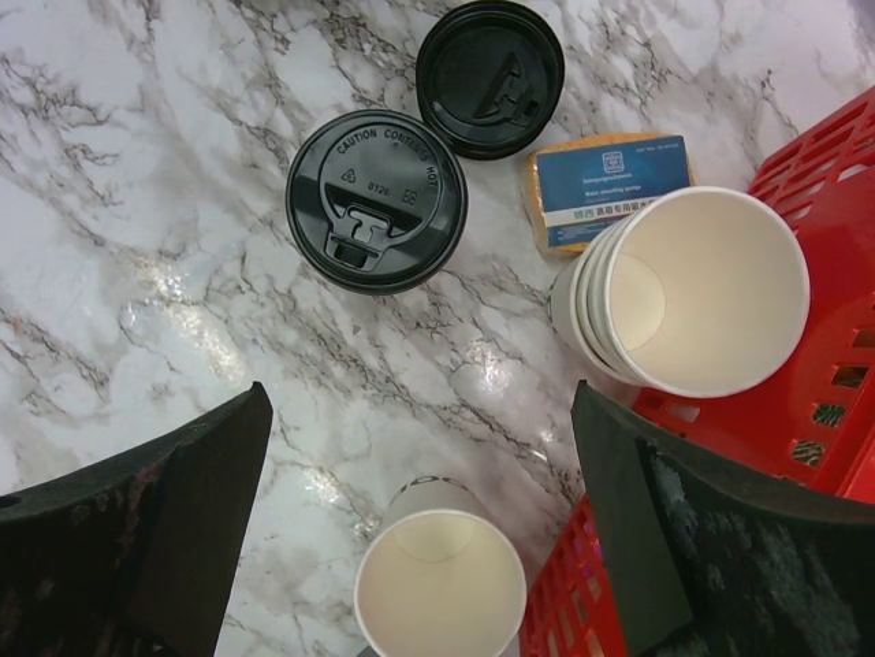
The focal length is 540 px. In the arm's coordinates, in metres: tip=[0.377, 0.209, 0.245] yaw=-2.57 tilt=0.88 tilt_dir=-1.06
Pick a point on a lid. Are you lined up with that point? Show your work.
Lid: pixel (490, 65)
Going straight down, the gripper lands at: (411, 361)
Error right in the image ≈ 0.053 m
Error up in the image ≈ 0.191 m
Image right, in the arm's axes = (cos(yaw), sin(yaw)) = (cos(-2.57), sin(-2.57)) = (-0.841, -0.541)
Image up, in the arm's axes = (-sin(yaw), cos(yaw)) = (0.541, -0.841)
Move = error right × image right + error up × image up = 0.053 × (-0.841, -0.541) + 0.191 × (0.541, -0.841) = (0.059, -0.189) m
New position = tip + move = (0.377, 0.209) + (0.059, -0.189) = (0.436, 0.020) m
Length of the move = √(0.059² + (-0.189)²) = 0.198 m
Lined up (within 0.02 m)? 0.198 ≥ 0.02, so no
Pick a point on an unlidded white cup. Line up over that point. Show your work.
Unlidded white cup: pixel (442, 578)
Going straight down, the gripper lands at: (411, 361)
Error right in the image ≈ 0.017 m
Error up in the image ≈ -0.143 m
Image right, in the arm's axes = (cos(yaw), sin(yaw)) = (cos(-2.57), sin(-2.57)) = (-0.841, -0.541)
Image up, in the arm's axes = (-sin(yaw), cos(yaw)) = (0.541, -0.841)
Move = error right × image right + error up × image up = 0.017 × (-0.841, -0.541) + (-0.143) × (0.541, -0.841) = (-0.092, 0.111) m
New position = tip + move = (0.377, 0.209) + (-0.092, 0.111) = (0.285, 0.320) m
Length of the move = √((-0.092)² + 0.111²) = 0.144 m
Lined up before moving (within 0.02 m)? 0.144 ≥ 0.02, so no
